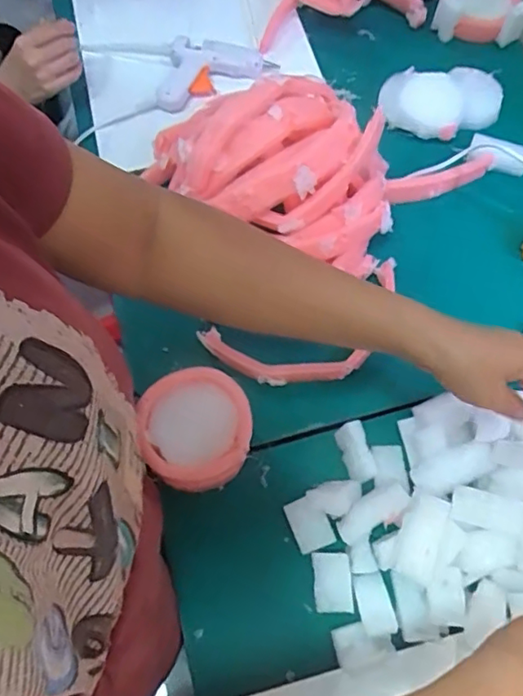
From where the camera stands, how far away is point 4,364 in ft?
0.800

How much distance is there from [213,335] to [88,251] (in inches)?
9.00

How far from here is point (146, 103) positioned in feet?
2.544

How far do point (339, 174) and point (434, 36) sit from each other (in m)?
0.435

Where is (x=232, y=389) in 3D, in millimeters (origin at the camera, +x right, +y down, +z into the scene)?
(-26, 39, 535)

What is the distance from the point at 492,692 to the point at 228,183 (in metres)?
0.461

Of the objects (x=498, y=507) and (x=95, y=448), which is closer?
(x=95, y=448)

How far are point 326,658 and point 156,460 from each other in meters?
0.226

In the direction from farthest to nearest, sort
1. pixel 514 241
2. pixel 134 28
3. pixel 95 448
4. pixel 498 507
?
pixel 134 28 → pixel 514 241 → pixel 498 507 → pixel 95 448

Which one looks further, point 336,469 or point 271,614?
point 336,469

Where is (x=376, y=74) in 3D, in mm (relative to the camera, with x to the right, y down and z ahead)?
(153, -363, 777)

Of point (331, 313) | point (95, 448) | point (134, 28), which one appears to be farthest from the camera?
point (134, 28)

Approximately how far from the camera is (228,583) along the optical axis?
1.754 feet

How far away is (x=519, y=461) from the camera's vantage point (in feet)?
1.646

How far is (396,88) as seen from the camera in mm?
733

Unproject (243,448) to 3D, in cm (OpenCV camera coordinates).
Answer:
(-1.6, 9.1, 52.4)

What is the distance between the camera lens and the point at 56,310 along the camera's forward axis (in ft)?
0.912

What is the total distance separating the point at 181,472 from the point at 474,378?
260mm

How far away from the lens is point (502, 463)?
0.509 meters

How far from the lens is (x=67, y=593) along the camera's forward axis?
0.295 meters

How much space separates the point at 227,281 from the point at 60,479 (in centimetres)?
17.7

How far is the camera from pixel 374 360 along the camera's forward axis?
61.0 cm

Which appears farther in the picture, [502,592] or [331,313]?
[502,592]
